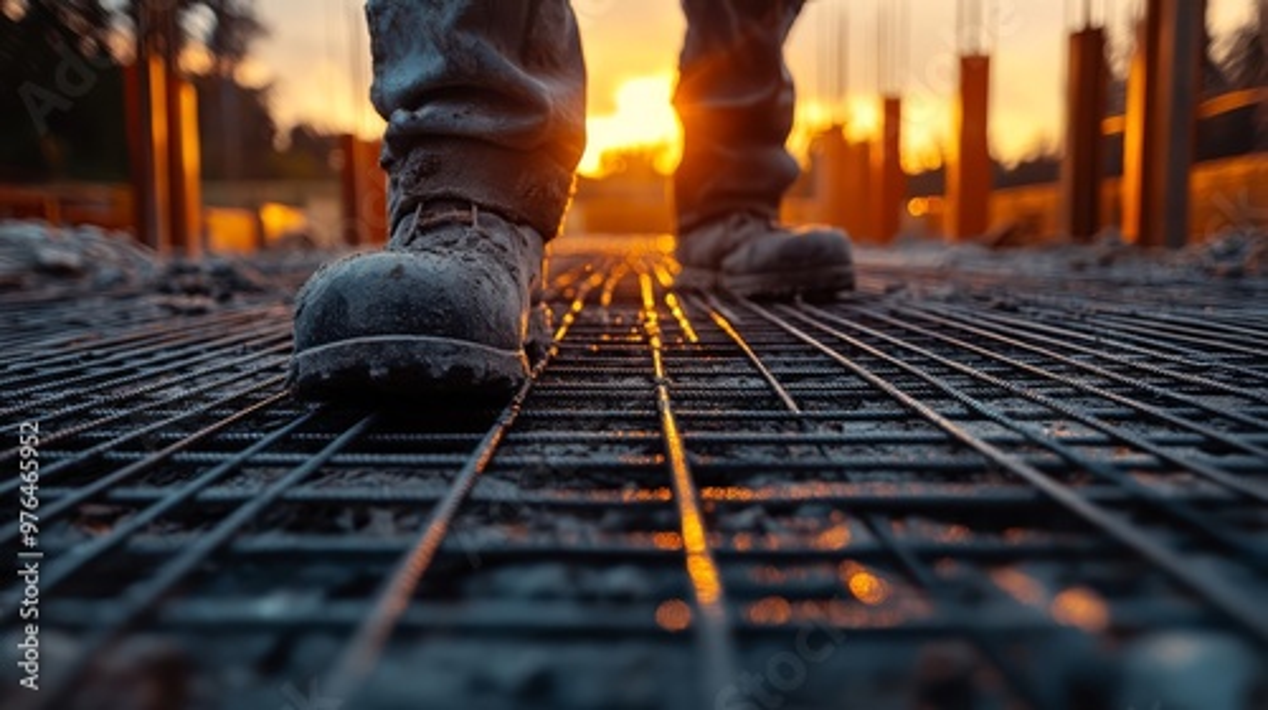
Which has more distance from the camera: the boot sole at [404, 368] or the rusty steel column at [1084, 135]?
The rusty steel column.
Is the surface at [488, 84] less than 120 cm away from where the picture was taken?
Yes.
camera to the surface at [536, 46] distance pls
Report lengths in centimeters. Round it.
93 cm.
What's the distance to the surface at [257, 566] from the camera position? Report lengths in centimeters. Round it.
47 cm.
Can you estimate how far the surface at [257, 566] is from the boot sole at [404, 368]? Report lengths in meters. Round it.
0.20 m.
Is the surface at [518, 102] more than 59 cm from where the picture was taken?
Yes.
